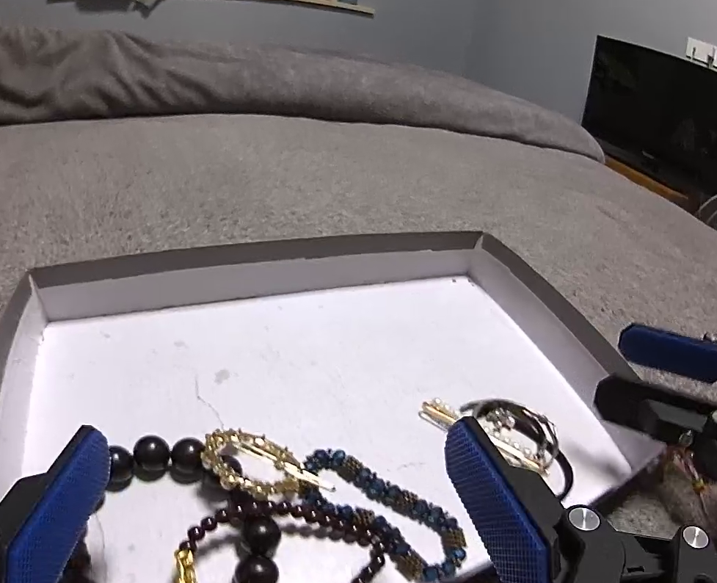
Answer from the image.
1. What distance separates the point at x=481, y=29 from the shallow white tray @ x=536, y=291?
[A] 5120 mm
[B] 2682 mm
[B]
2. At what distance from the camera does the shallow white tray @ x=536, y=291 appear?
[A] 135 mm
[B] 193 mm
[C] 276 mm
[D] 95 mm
[C]
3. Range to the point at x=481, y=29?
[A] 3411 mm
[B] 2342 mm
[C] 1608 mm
[B]
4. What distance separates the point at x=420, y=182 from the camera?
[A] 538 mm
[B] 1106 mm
[A]
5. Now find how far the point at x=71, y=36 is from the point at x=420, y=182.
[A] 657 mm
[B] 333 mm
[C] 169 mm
[A]
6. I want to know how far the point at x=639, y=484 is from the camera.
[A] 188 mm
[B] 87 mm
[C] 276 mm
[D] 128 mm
[A]
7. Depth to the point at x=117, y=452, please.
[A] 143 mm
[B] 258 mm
[A]
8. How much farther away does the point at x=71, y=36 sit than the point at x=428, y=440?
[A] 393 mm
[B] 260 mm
[A]
